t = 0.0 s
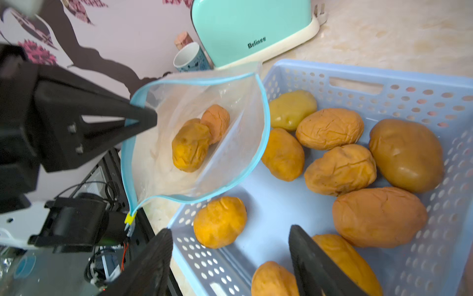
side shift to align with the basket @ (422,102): 23.3 centimeters to the right
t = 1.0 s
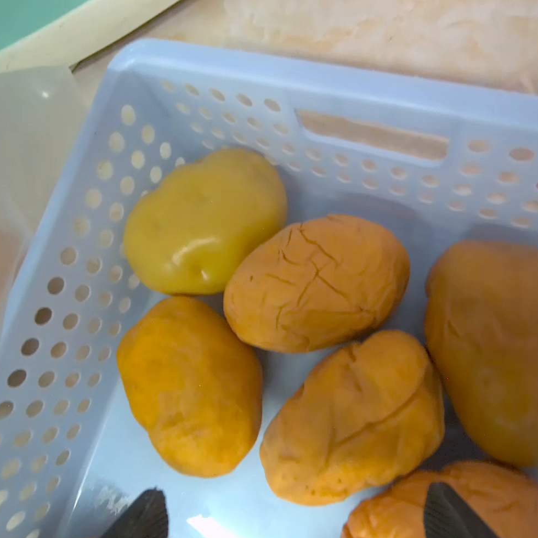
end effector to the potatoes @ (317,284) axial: 8.2 centimeters
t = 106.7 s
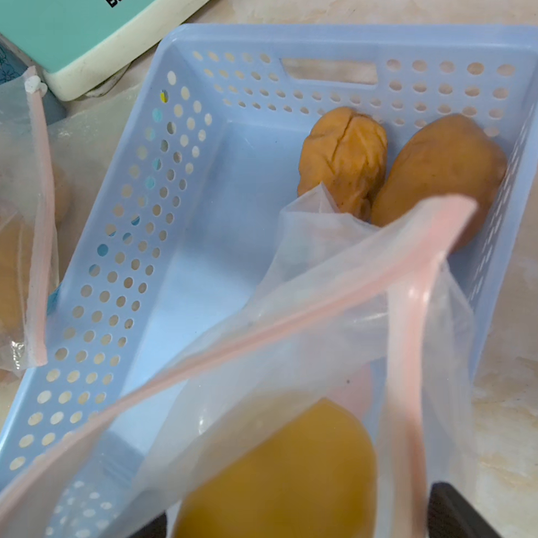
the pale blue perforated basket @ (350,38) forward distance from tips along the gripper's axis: 19.1 centimeters
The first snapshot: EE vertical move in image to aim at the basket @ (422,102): up
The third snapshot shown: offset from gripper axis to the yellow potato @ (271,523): 0.7 centimeters to the left, then 0.0 centimeters down
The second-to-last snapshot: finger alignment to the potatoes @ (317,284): 0.8 centimeters to the right, then 2.2 centimeters up
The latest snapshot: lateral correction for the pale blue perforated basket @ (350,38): 3.0 centimeters to the right
